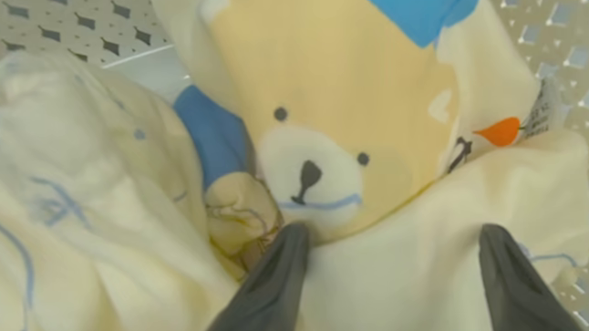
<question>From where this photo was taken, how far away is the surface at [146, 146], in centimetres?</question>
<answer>Roughly 15.3 centimetres from the viewpoint.</answer>
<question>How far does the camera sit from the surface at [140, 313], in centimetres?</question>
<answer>I'd estimate 14.0 centimetres.</answer>
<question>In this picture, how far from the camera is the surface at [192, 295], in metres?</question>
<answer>About 0.139 metres from the camera.</answer>
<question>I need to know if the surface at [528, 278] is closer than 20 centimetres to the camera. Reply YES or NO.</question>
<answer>YES</answer>
